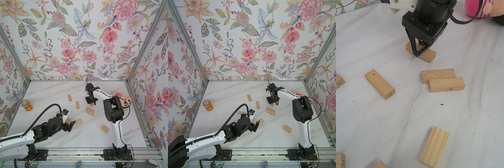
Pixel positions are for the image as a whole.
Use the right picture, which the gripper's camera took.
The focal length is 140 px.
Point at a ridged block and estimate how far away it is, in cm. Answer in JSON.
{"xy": [434, 147], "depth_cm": 23.0}
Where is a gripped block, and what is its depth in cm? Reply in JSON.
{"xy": [429, 55], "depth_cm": 34.6}
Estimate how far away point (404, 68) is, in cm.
34.1
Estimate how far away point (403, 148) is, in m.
0.241
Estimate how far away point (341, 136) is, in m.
0.250
